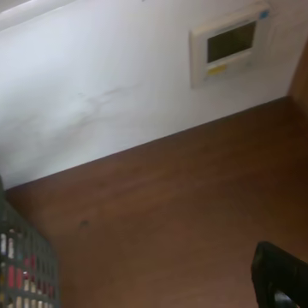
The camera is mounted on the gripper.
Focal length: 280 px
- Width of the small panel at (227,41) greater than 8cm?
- Yes
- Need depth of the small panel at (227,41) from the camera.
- 44.8cm
